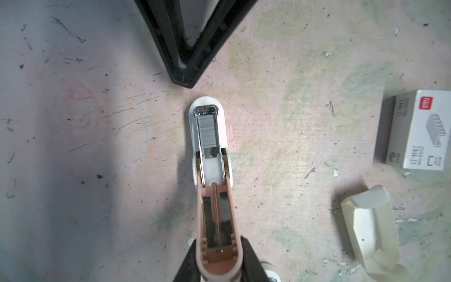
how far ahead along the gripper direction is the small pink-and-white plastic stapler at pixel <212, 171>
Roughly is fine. 0.03 meters
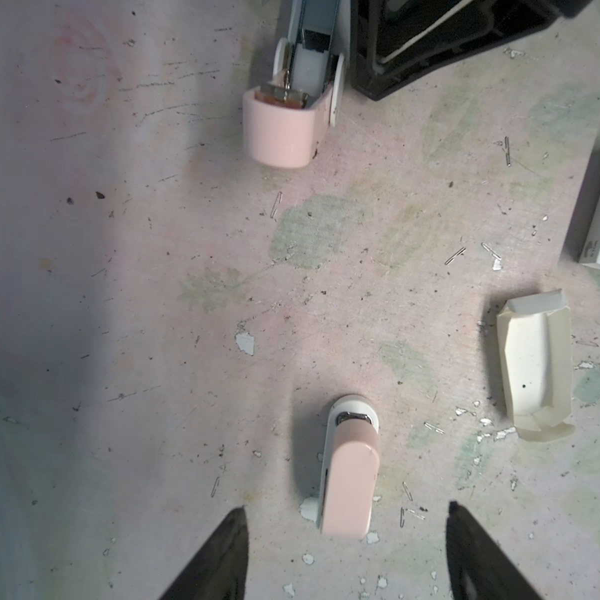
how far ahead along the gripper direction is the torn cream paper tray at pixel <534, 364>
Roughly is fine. 0.09 meters
